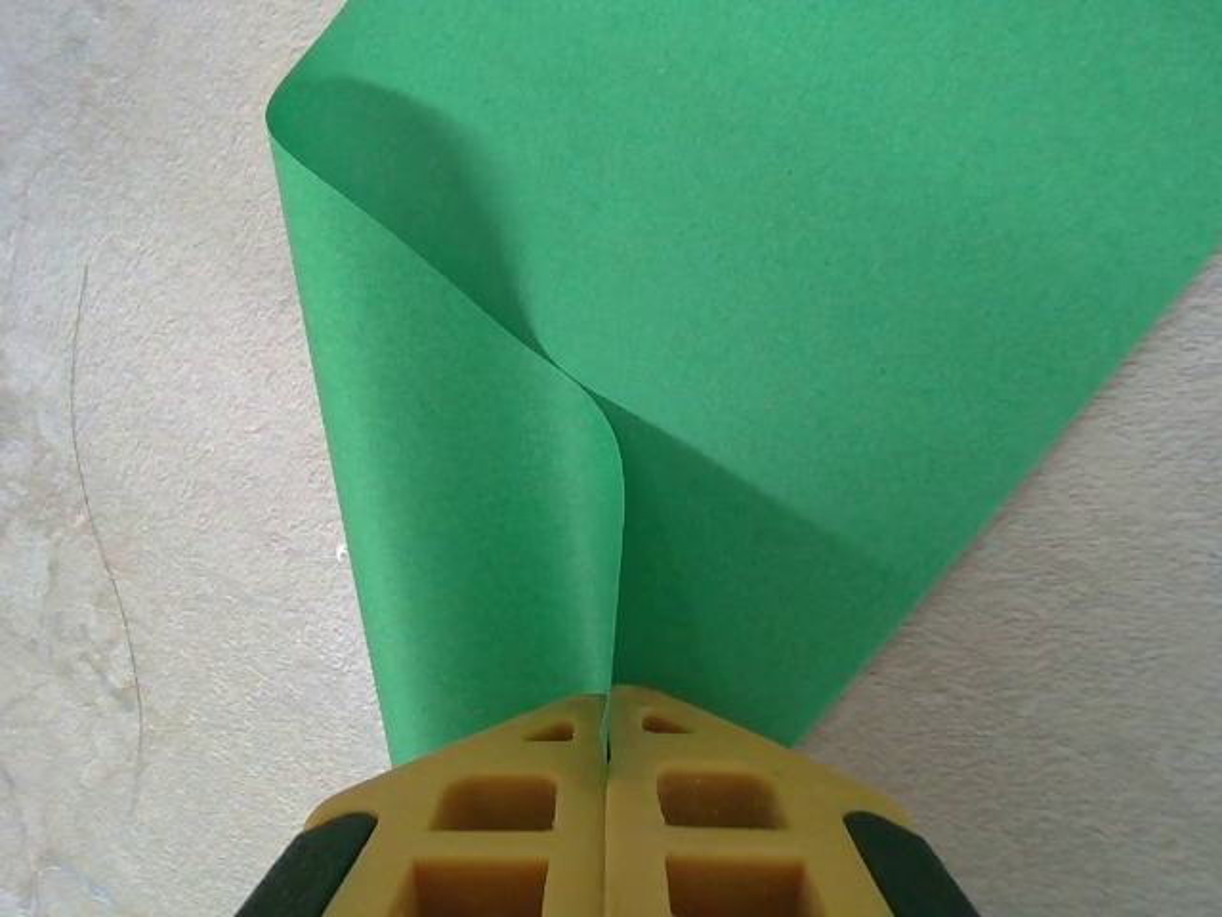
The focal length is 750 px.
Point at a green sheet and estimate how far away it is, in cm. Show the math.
Position in the image: (707, 304)
Opposite edges: (317, 381), (1102, 381)
Span in the image = 1102 - 317 = 785 px
True span ≈ 9.4 cm
Depth = focal length * true span / span in the image = 750 * 9.4 / 785 = 9.0 cm
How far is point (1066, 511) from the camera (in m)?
0.075
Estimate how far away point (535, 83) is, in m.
0.090
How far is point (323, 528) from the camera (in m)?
0.110
